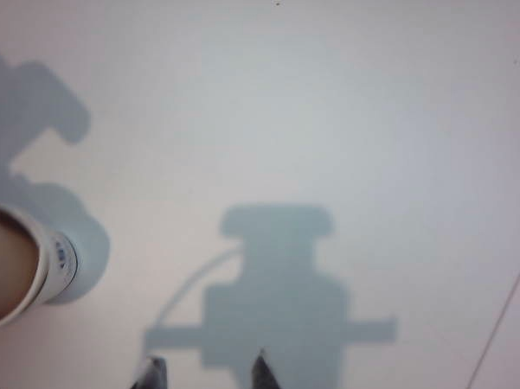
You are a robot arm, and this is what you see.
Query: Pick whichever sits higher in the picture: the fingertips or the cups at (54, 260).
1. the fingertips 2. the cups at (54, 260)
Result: 2
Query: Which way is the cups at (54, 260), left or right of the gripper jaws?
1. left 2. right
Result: 1
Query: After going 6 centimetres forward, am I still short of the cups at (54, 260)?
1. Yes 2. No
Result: 1
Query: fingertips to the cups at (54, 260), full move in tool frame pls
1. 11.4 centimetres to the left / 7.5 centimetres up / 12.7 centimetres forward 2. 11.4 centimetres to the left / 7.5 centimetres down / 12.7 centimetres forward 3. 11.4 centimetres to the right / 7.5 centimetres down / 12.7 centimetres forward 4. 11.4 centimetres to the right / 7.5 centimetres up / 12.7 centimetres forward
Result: 2
